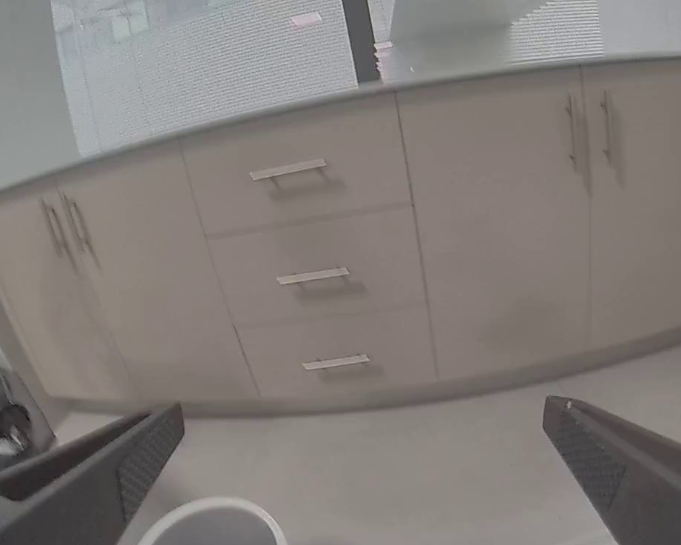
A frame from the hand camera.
Prompt: Please tell me the depth of the spot at pixel (451, 204) as seen from the camera. Use meters.
Response: Maybe 0.721 meters.

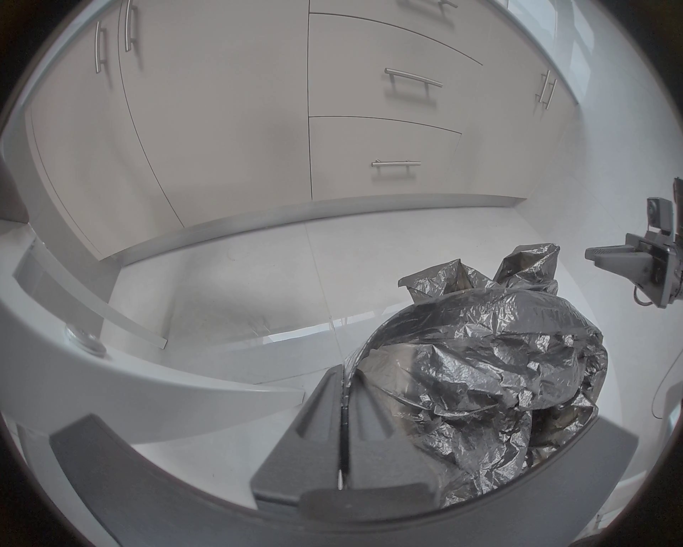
Prompt: Please tell me the depth of the spot at pixel (213, 271) as seen from the camera. Use meters.
Response: Maybe 0.479 meters.

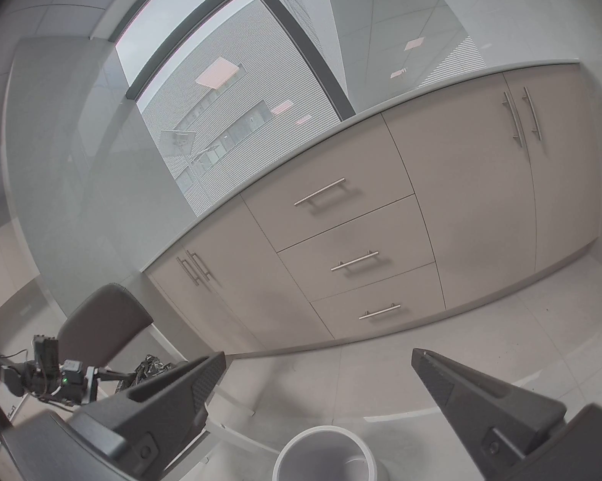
Prompt: Please tell me the depth of the spot at pixel (233, 366) as seen from the camera. Use meters.
Response: Maybe 1.088 meters.

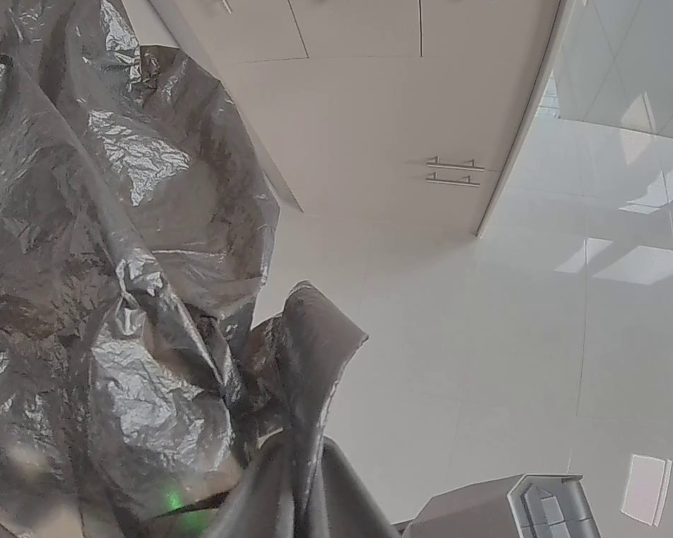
Prompt: Please tell me the depth of the spot at pixel (595, 366) as seen from the camera. Use meters.
Response: Maybe 1.078 meters.

